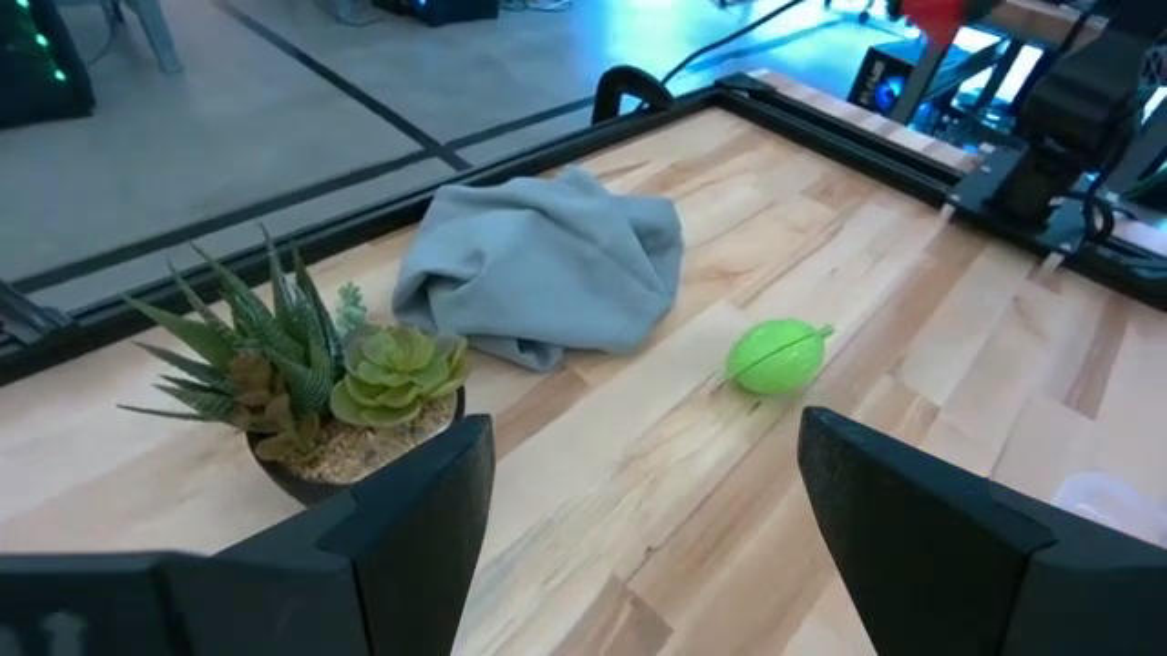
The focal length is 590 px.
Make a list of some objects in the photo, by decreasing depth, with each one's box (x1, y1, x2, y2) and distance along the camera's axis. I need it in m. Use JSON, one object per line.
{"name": "gray cloth", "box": [392, 168, 682, 372], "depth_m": 0.391}
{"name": "green lime", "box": [726, 319, 833, 395], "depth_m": 0.387}
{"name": "potted succulent plant", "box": [122, 241, 469, 503], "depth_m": 0.268}

